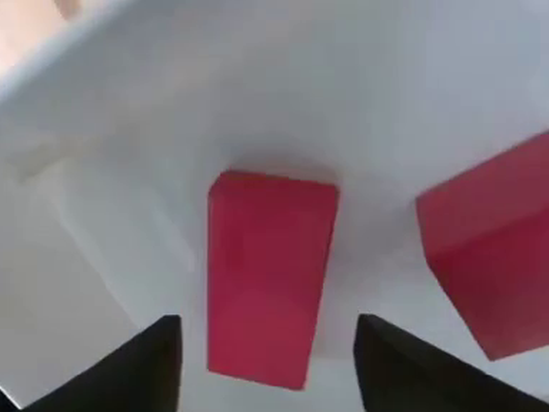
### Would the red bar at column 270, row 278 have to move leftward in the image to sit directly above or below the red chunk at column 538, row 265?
no

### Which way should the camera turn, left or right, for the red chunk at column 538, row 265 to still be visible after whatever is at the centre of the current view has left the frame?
right

